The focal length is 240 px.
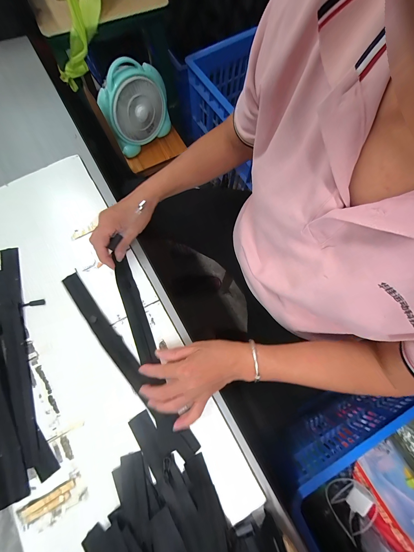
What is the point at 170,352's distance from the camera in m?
0.36

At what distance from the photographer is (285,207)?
0.29 meters

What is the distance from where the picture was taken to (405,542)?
578 mm

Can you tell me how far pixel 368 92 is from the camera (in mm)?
166

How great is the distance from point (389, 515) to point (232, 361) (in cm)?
67.5

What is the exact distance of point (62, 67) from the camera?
696 millimetres

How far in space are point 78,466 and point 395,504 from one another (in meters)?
0.76

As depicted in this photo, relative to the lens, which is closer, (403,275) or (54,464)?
(403,275)

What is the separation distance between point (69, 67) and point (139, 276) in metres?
0.69

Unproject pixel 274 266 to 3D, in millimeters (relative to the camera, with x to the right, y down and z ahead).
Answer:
(103, -15, 363)

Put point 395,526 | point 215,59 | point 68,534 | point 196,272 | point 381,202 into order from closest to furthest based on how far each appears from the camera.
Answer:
point 381,202, point 68,534, point 395,526, point 215,59, point 196,272

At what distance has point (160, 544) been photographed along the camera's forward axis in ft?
0.98

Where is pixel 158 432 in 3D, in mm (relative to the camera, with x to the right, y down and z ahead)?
(-73, 237, 359)

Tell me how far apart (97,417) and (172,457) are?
12.8 centimetres

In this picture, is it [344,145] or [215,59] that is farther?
[215,59]

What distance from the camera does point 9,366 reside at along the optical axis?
0.38 m

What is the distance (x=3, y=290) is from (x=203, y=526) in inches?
18.68

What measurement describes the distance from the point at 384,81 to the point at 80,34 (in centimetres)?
75.8

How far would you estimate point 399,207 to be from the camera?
0.17 metres

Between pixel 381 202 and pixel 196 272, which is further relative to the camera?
pixel 196 272

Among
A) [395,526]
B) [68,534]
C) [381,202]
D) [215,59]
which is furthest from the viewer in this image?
[215,59]

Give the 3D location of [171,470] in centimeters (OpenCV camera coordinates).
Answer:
(-5.1, 28.0, 34.1)

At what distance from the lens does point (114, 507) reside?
327 millimetres
